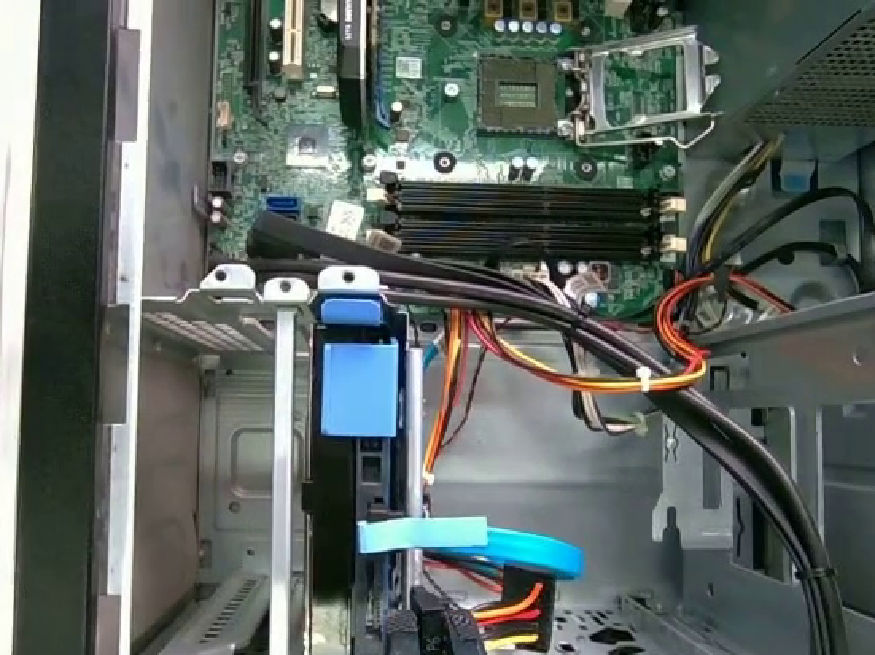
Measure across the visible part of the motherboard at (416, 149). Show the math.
Actual span: about 24.5 cm
Edge pixels: (211, 140), (680, 161)
Span in the image = sqrt((680 - 211)^2 + (161 - 140)^2) = 469 px
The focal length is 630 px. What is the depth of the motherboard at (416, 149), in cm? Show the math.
Depth = focal length * actual span / span in the image = 630 * 24.5 / 469 = 32.9 cm
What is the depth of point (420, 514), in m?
0.187
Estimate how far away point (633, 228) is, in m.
0.323
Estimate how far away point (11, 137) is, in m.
0.336
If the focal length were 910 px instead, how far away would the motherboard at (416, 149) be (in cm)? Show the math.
Depth = focal length * actual span / span in the image = 910 * 24.5 / 469 = 47.5 cm
